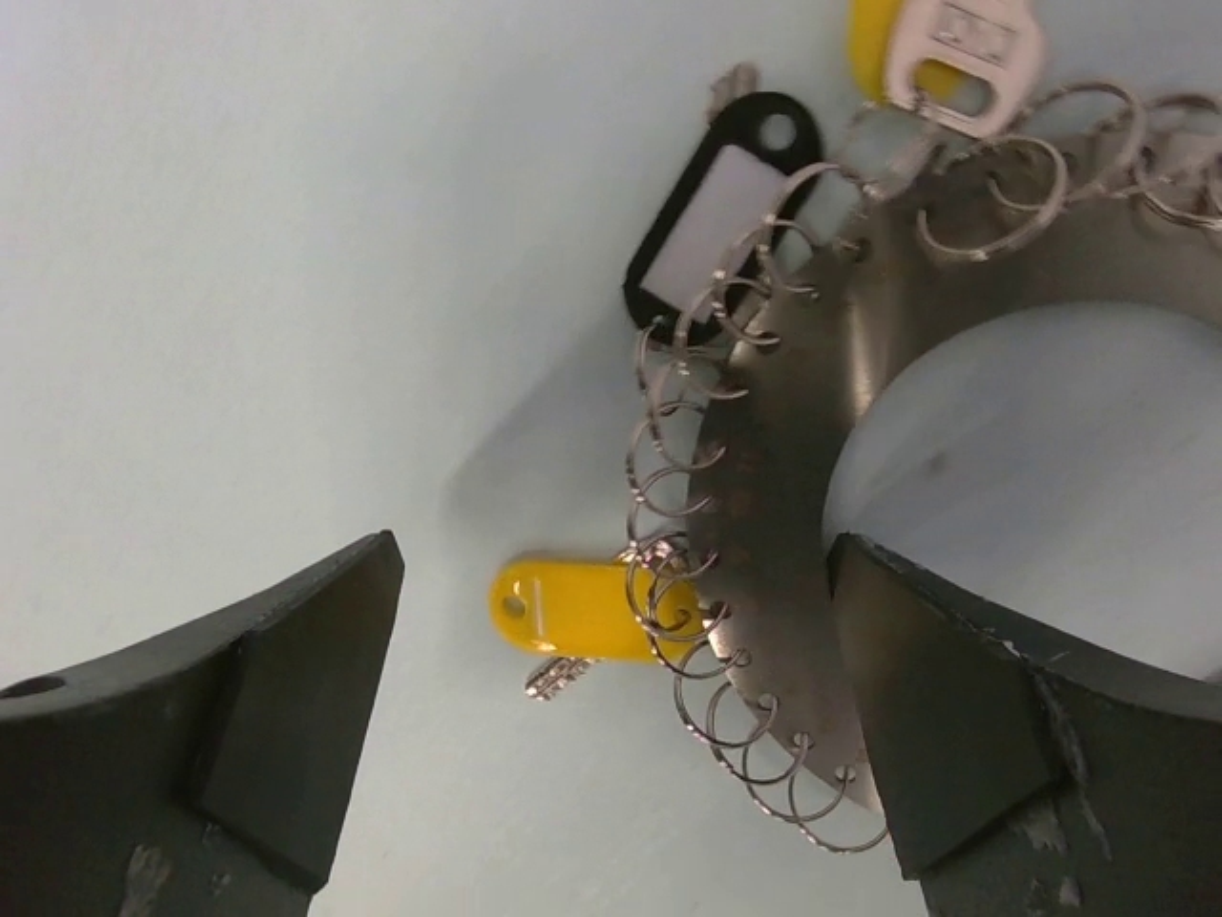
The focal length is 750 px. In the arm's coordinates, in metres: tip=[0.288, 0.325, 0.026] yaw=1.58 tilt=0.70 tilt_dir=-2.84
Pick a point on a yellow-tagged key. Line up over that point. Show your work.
Yellow-tagged key: at (554, 606)
Going straight down, the gripper lands at: (627, 530)
Error right in the image ≈ -0.016 m
Error up in the image ≈ -0.018 m
Image right, in the arm's axes = (cos(yaw), sin(yaw)) = (cos(1.58), sin(1.58)) = (-0.009, 1.000)
Image up, in the arm's axes = (-sin(yaw), cos(yaw)) = (-1.000, -0.009)
Move = error right × image right + error up × image up = -0.016 × (-0.009, 1.000) + (-0.018) × (-1.000, -0.009) = (0.018, -0.016) m
New position = tip + move = (0.288, 0.325) + (0.018, -0.016) = (0.306, 0.309) m
Length of the move = √(0.018² + (-0.016)²) = 0.024 m
Already lined up (within 0.02 m)? 0.024 ≥ 0.02, so no
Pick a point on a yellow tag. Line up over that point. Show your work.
Yellow tag: at (867, 33)
Going straight down, the gripper lands at: (627, 530)
Error right in the image ≈ 0.043 m
Error up in the image ≈ 0.094 m
Image right, in the arm's axes = (cos(yaw), sin(yaw)) = (cos(1.58), sin(1.58)) = (-0.009, 1.000)
Image up, in the arm's axes = (-sin(yaw), cos(yaw)) = (-1.000, -0.009)
Move = error right × image right + error up × image up = 0.043 × (-0.009, 1.000) + 0.094 × (-1.000, -0.009) = (-0.094, 0.042) m
New position = tip + move = (0.288, 0.325) + (-0.094, 0.042) = (0.194, 0.367) m
Length of the move = √((-0.094)² + 0.042²) = 0.103 m
Already lined up (within 0.02 m)? 0.103 ≥ 0.02, so no
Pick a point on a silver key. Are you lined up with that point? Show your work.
Silver key: at (990, 39)
Going straight down, the gripper lands at: (627, 530)
Error right in the image ≈ 0.063 m
Error up in the image ≈ 0.091 m
Image right, in the arm's axes = (cos(yaw), sin(yaw)) = (cos(1.58), sin(1.58)) = (-0.009, 1.000)
Image up, in the arm's axes = (-sin(yaw), cos(yaw)) = (-1.000, -0.009)
Move = error right × image right + error up × image up = 0.063 × (-0.009, 1.000) + 0.091 × (-1.000, -0.009) = (-0.092, 0.062) m
New position = tip + move = (0.288, 0.325) + (-0.092, 0.062) = (0.196, 0.387) m
Length of the move = √((-0.092)² + 0.062²) = 0.111 m
Lined up (within 0.02 m)? 0.111 ≥ 0.02, so no
